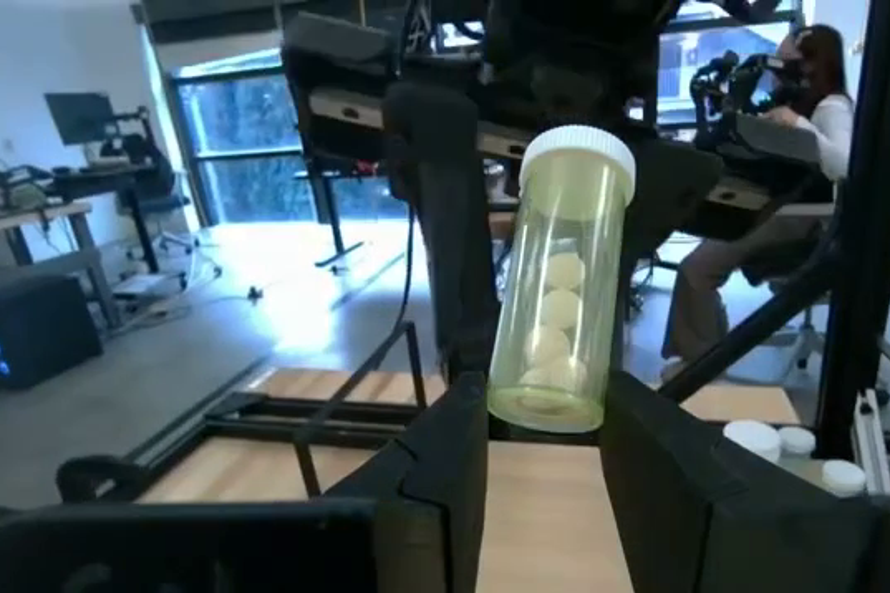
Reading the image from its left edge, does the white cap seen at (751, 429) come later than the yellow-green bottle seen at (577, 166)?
yes
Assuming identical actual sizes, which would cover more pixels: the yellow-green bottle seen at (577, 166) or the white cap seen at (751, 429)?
the yellow-green bottle
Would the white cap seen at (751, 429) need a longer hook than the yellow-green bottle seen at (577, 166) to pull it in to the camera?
yes
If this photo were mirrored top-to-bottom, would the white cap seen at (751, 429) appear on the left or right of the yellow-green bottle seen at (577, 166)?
right
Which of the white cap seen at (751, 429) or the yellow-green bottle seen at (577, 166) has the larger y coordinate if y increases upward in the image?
the yellow-green bottle
